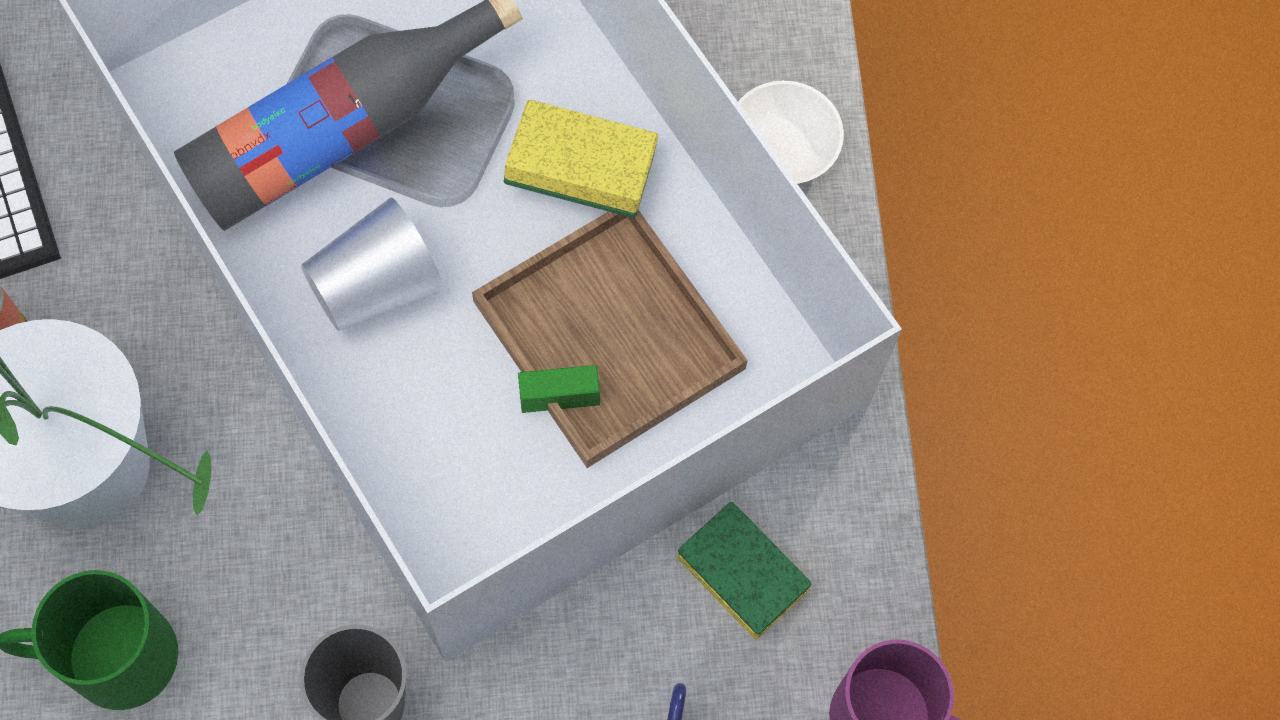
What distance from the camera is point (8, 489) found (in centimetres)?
136.4

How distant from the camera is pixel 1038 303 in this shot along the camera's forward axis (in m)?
2.366

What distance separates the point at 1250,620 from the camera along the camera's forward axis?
223.0cm

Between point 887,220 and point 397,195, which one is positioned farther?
point 887,220

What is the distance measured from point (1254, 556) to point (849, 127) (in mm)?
942

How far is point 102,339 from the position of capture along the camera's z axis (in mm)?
1406

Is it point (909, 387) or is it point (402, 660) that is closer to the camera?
point (402, 660)

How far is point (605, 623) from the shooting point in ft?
4.839

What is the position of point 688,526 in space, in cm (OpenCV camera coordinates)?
(3.9, 13.2, 150.4)

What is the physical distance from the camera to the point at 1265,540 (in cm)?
226.5

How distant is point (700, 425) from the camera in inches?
60.26

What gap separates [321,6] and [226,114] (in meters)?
0.131

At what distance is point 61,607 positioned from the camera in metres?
1.399

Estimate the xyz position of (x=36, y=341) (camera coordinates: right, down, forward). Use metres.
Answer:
(-0.448, -0.014, 1.404)

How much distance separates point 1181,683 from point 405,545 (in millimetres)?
1107

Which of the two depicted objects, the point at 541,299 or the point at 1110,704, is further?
the point at 1110,704

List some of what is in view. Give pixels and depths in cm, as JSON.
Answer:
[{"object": "bowl", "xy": [796, 126], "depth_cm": 162.6}, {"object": "sponge", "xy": [743, 570], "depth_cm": 146.8}]

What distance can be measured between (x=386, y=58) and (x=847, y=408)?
1.526ft
